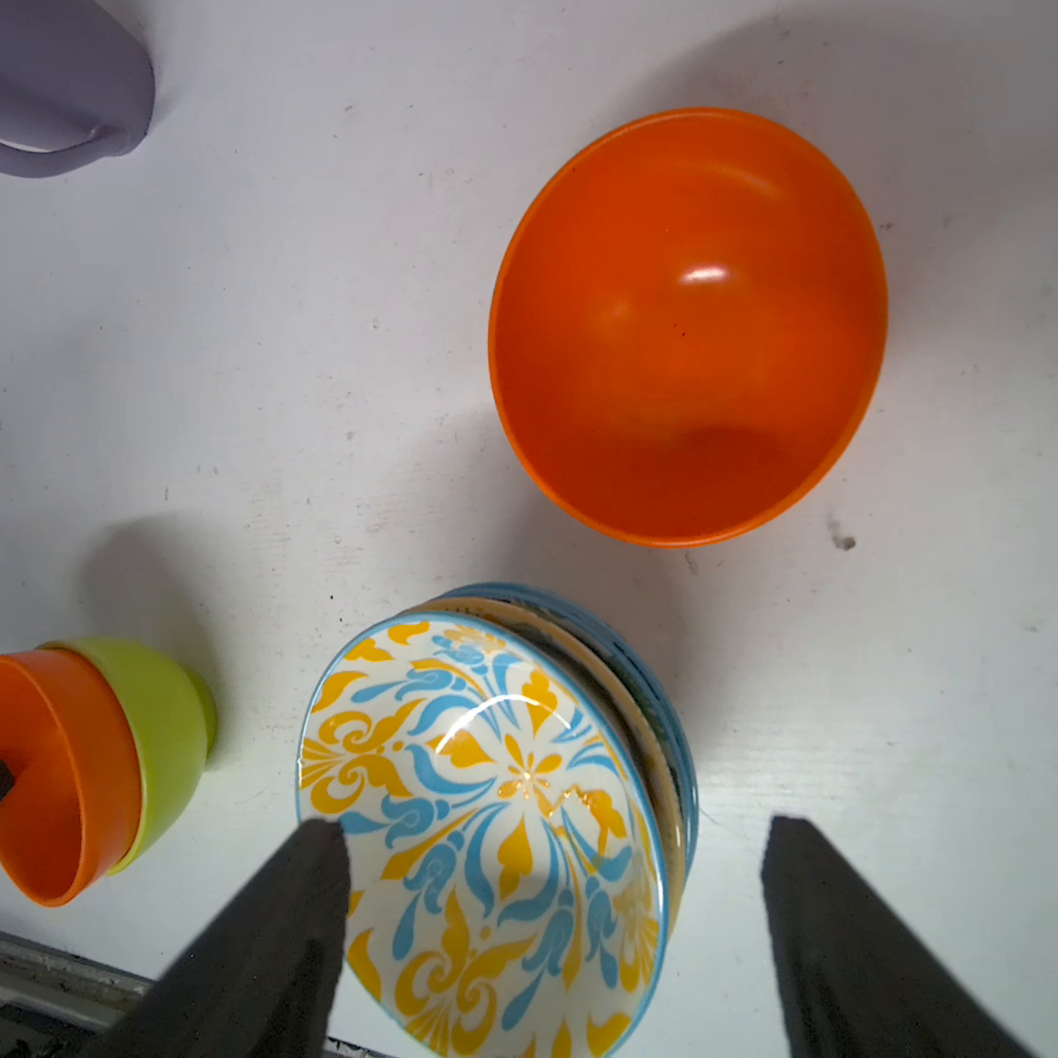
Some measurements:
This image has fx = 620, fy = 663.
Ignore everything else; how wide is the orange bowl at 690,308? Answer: 4.4 inches
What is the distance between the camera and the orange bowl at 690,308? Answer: 8.5 inches
